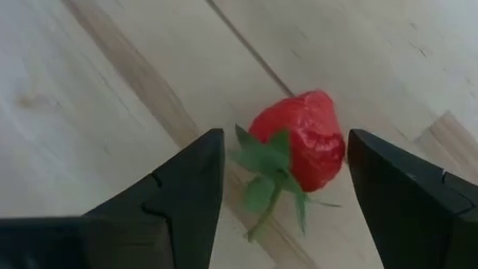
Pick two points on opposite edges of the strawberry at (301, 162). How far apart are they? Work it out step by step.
Physical size ≈ 3.1 cm
Edge pixels: (252, 172), (344, 154)
Apparent size = sqrt((344 - 252)^2 + (172 - 154)^2) = 94 px
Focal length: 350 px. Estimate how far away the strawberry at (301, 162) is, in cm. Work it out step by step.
Depth = focal length * physical size / apparent size = 350 * 3.1 / 94 = 11.5 cm
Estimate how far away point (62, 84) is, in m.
0.133
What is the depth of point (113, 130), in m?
0.131
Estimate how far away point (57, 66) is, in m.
0.133
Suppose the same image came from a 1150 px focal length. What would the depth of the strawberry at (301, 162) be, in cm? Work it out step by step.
Depth = focal length * physical size / apparent size = 1150 * 3.1 / 94 = 37.9 cm
